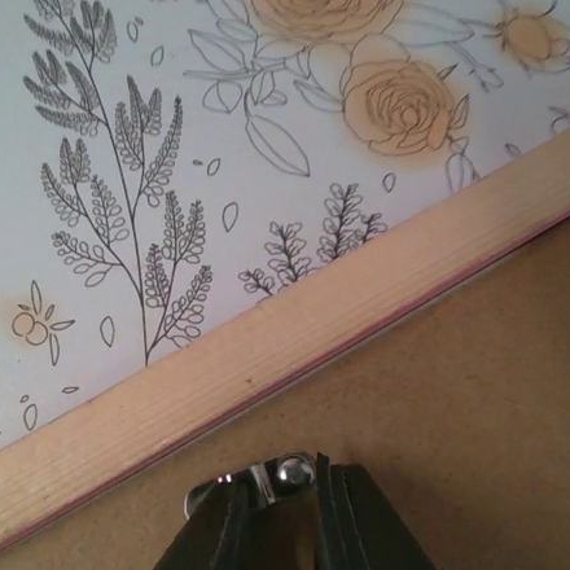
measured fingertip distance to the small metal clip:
11 millimetres.
